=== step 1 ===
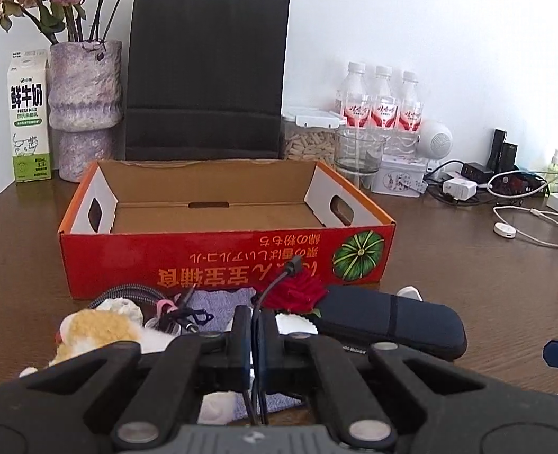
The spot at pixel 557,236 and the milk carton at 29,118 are 99 cm apart.
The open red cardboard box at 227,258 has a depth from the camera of 36 cm.
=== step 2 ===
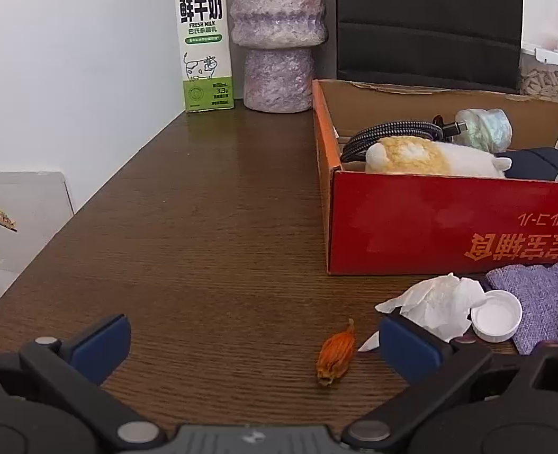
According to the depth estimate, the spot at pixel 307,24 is 46 cm from the camera.
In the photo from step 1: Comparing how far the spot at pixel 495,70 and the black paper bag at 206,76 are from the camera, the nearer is the black paper bag at 206,76.
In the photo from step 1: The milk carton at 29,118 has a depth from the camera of 56 cm.
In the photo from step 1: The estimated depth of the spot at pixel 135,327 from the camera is 23 cm.
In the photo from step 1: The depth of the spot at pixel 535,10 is 74 cm.
